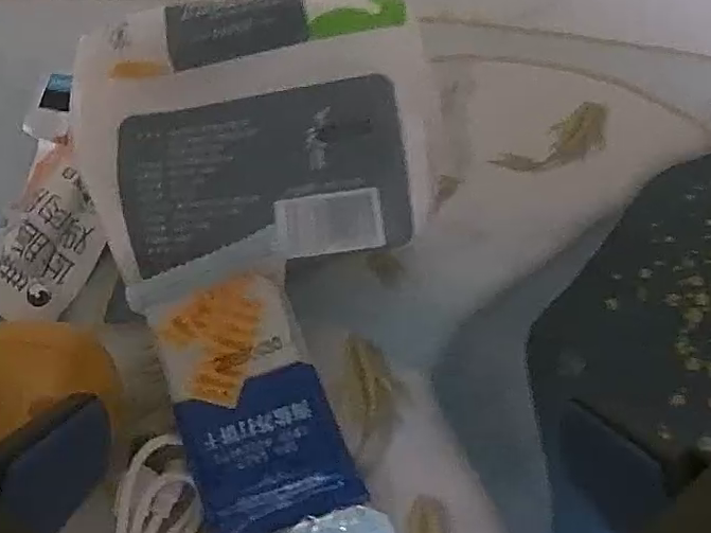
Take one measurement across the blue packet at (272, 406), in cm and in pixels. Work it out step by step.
Real size ≈ 4.2 cm
Edge pixels: (181, 436), (324, 390)
Apparent size = √((324 − 181)² + (436 − 390)²) = 150 px
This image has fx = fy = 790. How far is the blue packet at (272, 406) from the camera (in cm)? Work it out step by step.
Depth = focal length × real size ÷ apparent size = 790 × 4.2 ÷ 150 = 22.1 cm
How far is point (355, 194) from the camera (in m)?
0.240
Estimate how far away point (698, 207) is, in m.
0.261
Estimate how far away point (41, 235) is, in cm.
27.5
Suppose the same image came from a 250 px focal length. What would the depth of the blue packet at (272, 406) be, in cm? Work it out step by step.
Depth = focal length × real size ÷ apparent size = 250 × 4.2 ÷ 150 = 7.0 cm
